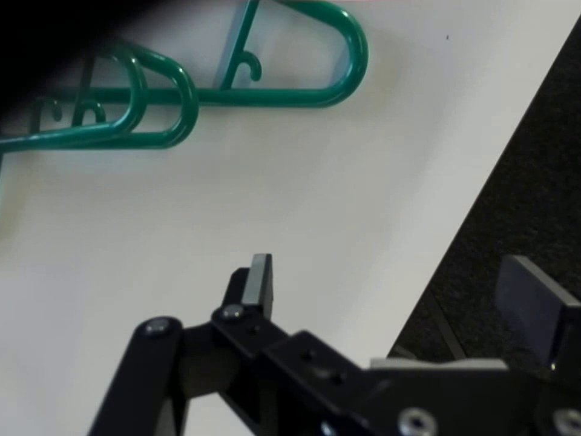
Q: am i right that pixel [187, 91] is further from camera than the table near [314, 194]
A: no
